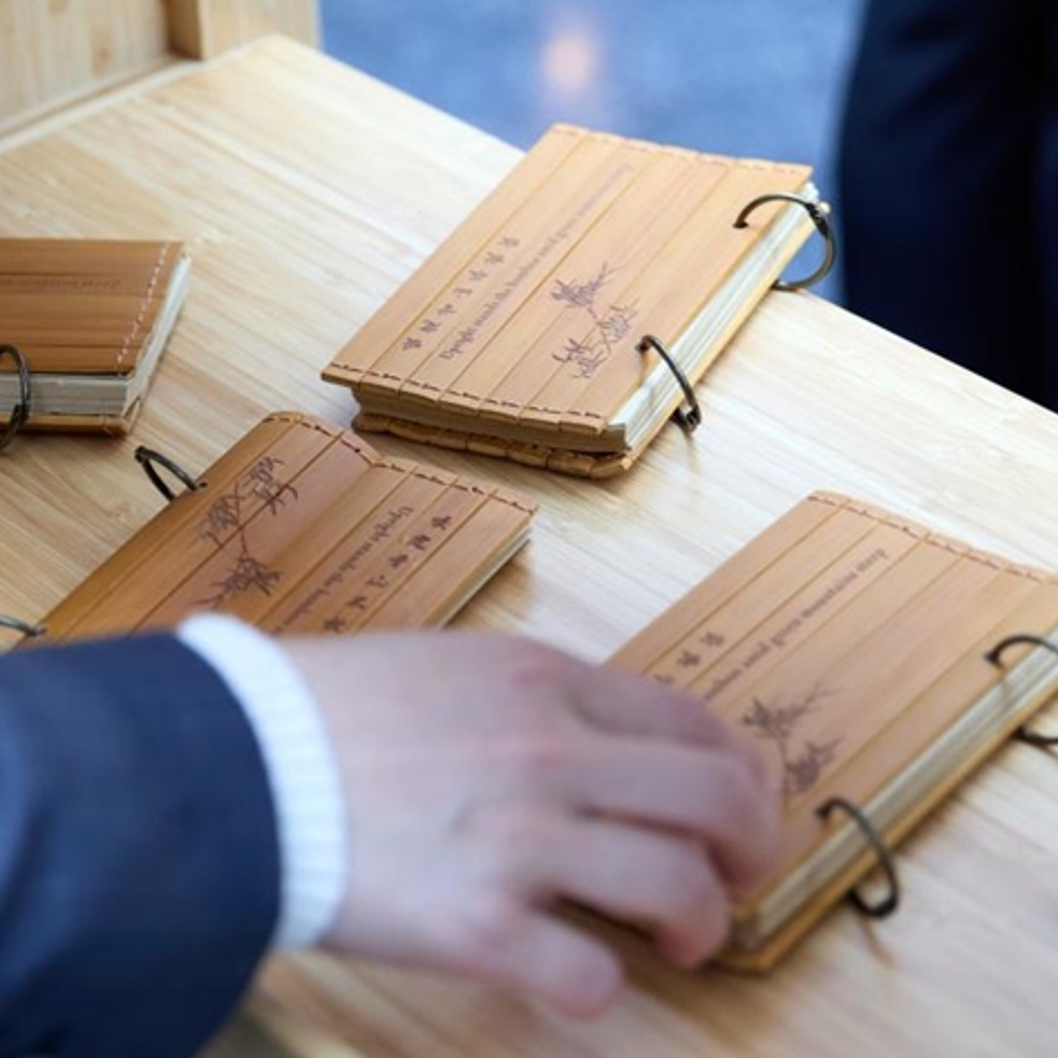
<question>Check the length of the white shirt cuff near 285,768. [inches]</question>
<answer>3.0 inches</answer>
